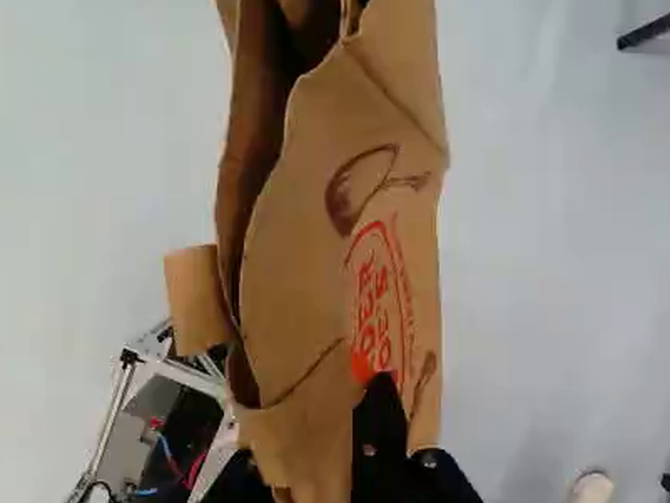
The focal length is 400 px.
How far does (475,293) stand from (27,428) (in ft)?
4.749

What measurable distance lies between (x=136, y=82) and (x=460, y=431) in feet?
4.436

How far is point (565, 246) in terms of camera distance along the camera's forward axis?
110.0 centimetres

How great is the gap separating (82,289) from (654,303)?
165.3 centimetres

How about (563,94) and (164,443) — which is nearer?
(164,443)

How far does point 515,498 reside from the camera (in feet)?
4.023

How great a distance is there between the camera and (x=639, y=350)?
1.141 m

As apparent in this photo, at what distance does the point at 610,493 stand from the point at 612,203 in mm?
905

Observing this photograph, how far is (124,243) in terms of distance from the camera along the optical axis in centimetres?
113.4

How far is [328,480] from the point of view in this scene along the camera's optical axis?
114 millimetres

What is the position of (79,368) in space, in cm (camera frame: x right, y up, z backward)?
(-77.5, -35.7, -118.4)

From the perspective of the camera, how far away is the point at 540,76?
103.6 cm

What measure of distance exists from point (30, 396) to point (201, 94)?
1047 millimetres

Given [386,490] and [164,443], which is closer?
[386,490]

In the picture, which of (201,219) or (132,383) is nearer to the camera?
(132,383)

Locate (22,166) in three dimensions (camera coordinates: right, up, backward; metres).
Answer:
(-0.842, 0.227, -1.103)

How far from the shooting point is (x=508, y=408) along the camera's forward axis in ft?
3.871

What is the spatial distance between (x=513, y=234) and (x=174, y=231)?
0.940 metres

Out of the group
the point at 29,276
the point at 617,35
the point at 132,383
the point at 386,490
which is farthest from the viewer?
the point at 29,276

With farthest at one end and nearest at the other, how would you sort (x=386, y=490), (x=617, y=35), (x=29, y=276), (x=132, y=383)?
1. (x=29, y=276)
2. (x=617, y=35)
3. (x=132, y=383)
4. (x=386, y=490)

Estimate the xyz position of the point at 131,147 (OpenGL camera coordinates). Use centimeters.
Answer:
(-53.9, 27.1, -109.5)

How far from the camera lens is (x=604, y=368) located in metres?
1.152

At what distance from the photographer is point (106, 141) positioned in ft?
3.581
